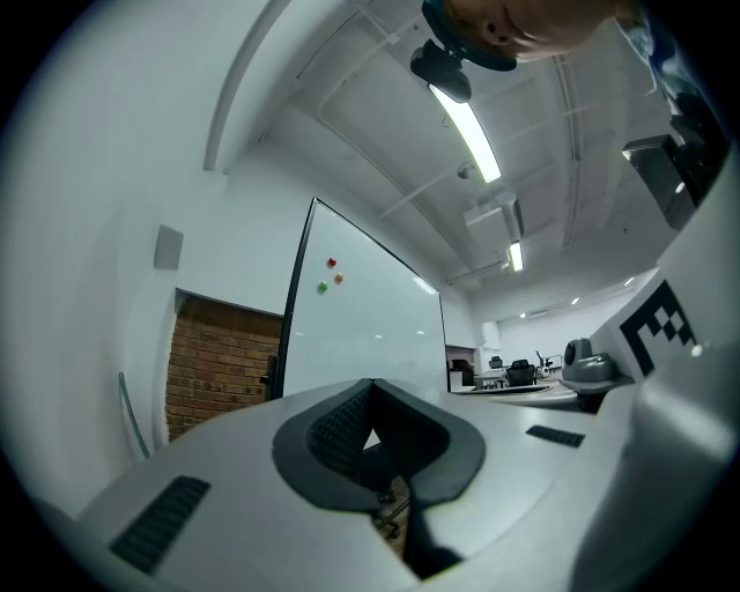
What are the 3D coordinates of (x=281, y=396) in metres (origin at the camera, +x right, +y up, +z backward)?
(-0.211, -0.236, -0.352)

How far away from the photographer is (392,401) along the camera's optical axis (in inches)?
3.32

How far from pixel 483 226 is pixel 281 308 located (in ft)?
8.337

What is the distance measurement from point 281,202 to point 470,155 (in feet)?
6.818

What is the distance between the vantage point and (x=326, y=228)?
0.603 meters

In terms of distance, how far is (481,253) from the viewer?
10.562 ft

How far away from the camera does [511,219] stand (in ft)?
6.129

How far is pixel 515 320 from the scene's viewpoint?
4.340 metres

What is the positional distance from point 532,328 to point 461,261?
10.683 feet

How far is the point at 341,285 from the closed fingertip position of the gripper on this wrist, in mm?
506

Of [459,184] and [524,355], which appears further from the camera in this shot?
[524,355]

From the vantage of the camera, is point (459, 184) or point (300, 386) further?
point (459, 184)

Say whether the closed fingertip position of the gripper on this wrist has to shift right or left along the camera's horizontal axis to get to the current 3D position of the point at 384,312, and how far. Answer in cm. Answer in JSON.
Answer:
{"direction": "right", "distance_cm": 5.0}

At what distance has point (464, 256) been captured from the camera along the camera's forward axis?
3292mm

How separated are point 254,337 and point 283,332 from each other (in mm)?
856

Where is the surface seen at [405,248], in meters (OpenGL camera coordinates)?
(0.519, 0.734, -2.576)

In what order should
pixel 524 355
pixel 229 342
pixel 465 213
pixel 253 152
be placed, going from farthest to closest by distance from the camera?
pixel 524 355, pixel 465 213, pixel 253 152, pixel 229 342

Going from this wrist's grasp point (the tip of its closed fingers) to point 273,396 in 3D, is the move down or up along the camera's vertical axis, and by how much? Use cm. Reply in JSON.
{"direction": "down", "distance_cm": 17.3}

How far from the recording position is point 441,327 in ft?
4.103

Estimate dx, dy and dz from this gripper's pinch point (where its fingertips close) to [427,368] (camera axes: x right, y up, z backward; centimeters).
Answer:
(31.3, -36.1, -82.3)

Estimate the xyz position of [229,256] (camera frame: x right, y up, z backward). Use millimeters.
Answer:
(-882, 250, -900)

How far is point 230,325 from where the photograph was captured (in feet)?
3.055

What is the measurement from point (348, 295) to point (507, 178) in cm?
268.6

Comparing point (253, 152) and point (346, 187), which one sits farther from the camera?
point (346, 187)

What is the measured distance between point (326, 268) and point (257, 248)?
2.718ft

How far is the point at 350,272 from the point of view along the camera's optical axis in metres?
0.647

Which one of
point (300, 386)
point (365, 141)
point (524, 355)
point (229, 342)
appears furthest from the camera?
point (524, 355)
